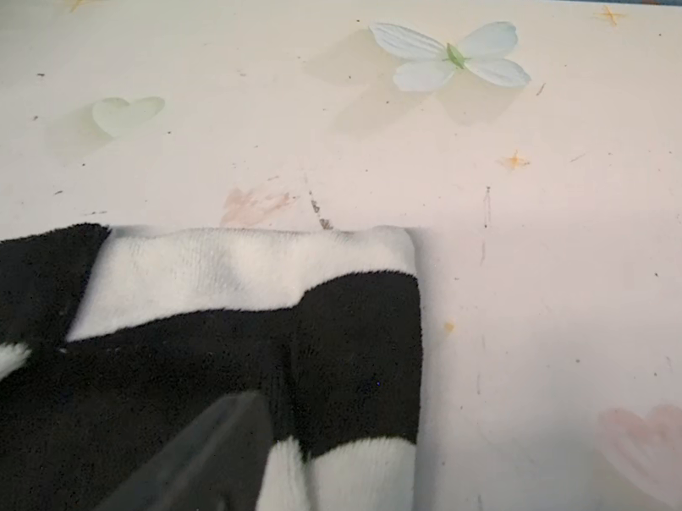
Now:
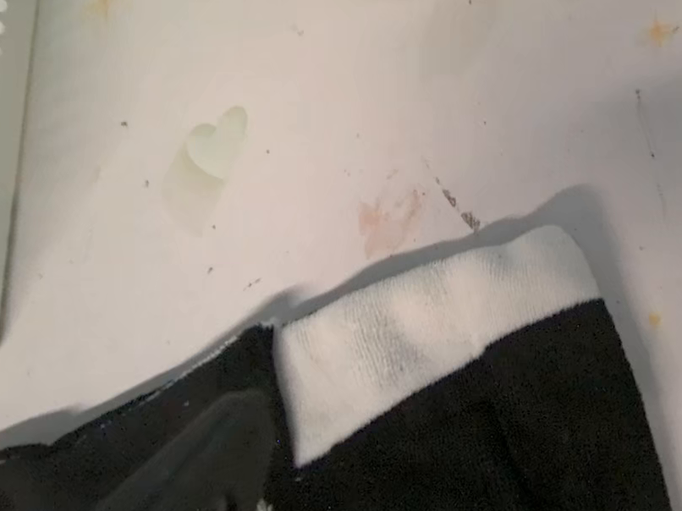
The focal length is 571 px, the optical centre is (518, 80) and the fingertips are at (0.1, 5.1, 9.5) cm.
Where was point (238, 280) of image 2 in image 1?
[83, 206]
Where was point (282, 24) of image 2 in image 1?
[228, 66]
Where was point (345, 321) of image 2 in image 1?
[187, 240]
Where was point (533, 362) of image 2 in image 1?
[343, 300]
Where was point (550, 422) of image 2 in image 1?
[338, 349]
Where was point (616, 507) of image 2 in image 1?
[374, 414]
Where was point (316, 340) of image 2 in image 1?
[146, 251]
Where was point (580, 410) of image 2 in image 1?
[368, 344]
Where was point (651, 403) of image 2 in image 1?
[427, 379]
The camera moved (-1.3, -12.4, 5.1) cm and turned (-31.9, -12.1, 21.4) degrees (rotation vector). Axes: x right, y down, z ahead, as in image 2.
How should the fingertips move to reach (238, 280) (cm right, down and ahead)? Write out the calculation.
Match in image 1: (83, 206)
Lens distortion: small
With the camera's turn undone = (83, 206) rotated by (31.9, 12.1, -21.4) degrees = (266, 2)
Parallax in y = 2 - 280 = -278 px
Pixels from centre = 2 - 80 = -78 px
Depth = (focal length * move down - pixels from centre * move ahead) / parallax = (571 * (-12.4) - (-78) * 5.1) / (-278) = (-7080.4 - (-397.8)) / (-278) = -6682.6 / (-278) = 24.0 cm
Right of the camera: about -11.8 cm
Down from the camera: about 7.8 cm
From the fingertips = (right, down, depth) - fingertips = (-11.8, 7.8, 24.0) - (0.1, 5.1, 9.5) = (-11.9, 2.7, 14.5) cm
Between the fingers? no
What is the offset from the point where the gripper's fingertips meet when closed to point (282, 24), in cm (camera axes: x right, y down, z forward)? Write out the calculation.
Match in image 1: (228, 66)
Lens distortion: small
With the camera's turn undone = (228, 66) rotated by (31.9, 12.1, -21.4) degrees = (295, -170)
Parallax in y = -170 - 24 = -194 px
Pixels from centre = -170 - 80 = -250 px
Depth = (focal length * move down - pixels from centre * move ahead) / parallax = (571 * (-12.4) - (-250) * 5.1) / (-194) = (-7080.4 - (-1275)) / (-194) = -5805.4 / (-194) = 29.9 cm
Right of the camera: about -12.4 cm
Down from the camera: about -2.7 cm
From the fingertips = (right, down, depth) - fingertips = (-12.4, -2.7, 29.9) - (0.1, 5.1, 9.5) = (-12.5, -7.8, 20.4) cm
Between the fingers? no
